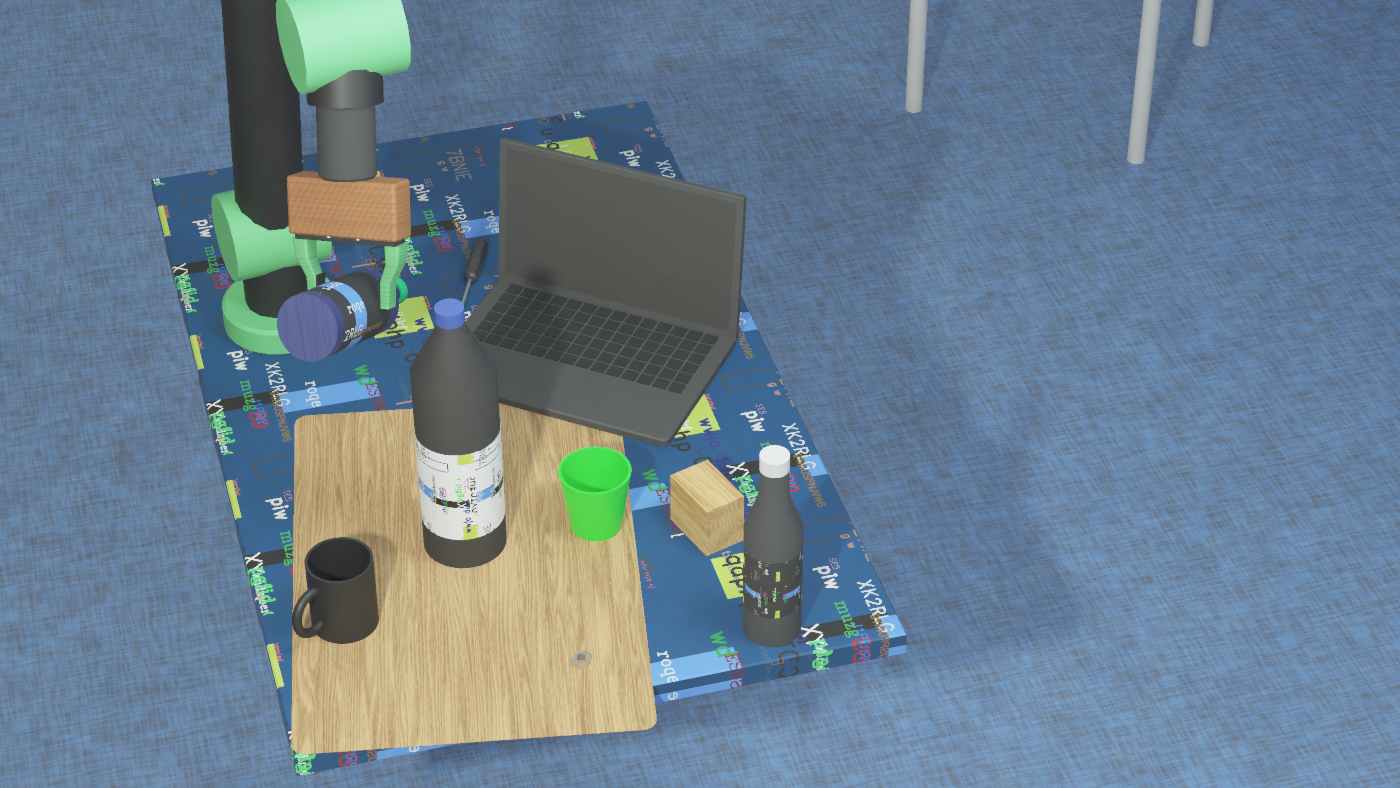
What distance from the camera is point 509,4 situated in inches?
206.94

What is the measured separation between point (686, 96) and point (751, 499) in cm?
186.3

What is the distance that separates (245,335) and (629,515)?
527mm

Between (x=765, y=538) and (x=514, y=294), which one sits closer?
(x=765, y=538)

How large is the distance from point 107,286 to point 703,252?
4.939ft

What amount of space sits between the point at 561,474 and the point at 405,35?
0.49 metres

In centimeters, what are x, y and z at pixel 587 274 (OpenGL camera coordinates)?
(-13.0, 13.8, -350.7)

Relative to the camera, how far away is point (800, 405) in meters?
4.40

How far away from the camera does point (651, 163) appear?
376.5 cm

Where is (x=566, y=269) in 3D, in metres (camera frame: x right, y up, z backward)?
(-0.155, 0.144, -3.516)

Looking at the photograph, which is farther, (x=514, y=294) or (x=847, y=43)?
(x=847, y=43)

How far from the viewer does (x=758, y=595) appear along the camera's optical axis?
3.05 meters

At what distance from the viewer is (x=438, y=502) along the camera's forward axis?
3135 mm

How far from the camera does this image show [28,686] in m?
3.96

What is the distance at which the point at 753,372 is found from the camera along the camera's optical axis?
3441 mm

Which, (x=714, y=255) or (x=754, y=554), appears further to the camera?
(x=714, y=255)

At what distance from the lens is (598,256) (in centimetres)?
348.9
